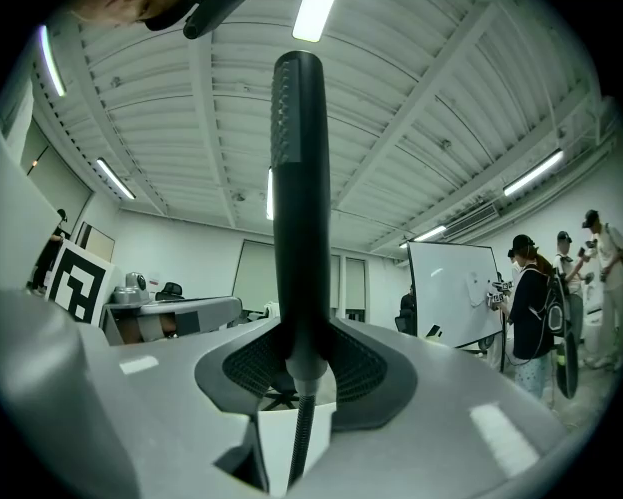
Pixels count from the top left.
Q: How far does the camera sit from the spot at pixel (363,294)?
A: Roughly 3.90 meters.
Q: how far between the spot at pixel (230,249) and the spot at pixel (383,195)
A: Somewhere around 3.33 meters.
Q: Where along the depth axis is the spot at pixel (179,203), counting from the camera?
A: Depth: 2.62 meters.
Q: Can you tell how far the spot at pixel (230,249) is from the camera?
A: It's about 3.25 meters away.
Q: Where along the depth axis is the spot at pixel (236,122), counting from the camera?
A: 1.24 meters or so.
